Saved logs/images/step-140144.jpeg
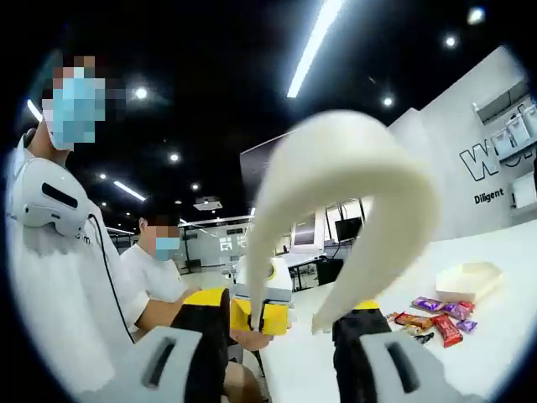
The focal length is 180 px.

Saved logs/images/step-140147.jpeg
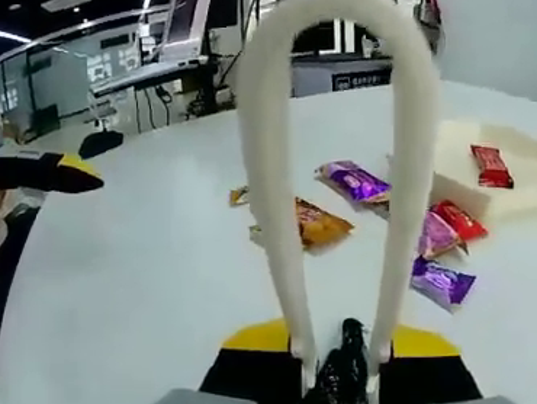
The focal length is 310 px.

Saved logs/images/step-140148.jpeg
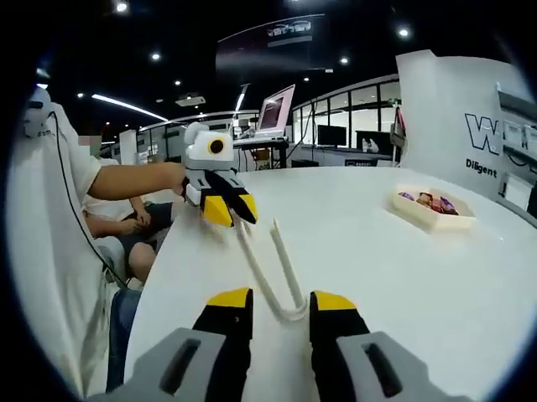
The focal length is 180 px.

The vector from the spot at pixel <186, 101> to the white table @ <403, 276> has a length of 5.8 m.
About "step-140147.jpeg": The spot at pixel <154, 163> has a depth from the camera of 0.4 m.
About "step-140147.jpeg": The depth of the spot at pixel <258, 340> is 0.1 m.
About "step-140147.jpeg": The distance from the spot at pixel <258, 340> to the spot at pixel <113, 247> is 0.2 m.
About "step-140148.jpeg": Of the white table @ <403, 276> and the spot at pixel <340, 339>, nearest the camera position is the spot at pixel <340, 339>.
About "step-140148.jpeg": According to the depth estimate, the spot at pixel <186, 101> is 3.9 m from the camera.
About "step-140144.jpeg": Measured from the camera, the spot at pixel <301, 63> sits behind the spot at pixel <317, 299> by 0.7 m.
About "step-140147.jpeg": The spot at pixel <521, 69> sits 1.7 m from the camera.
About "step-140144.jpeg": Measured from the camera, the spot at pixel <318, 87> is 2.0 m away.
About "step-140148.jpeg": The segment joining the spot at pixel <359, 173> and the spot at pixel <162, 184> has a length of 0.7 m.
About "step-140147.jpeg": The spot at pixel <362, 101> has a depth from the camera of 0.6 m.
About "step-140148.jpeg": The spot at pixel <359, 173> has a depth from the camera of 0.6 m.
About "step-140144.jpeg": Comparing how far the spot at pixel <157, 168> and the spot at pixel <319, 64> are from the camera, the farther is the spot at pixel <157, 168>.
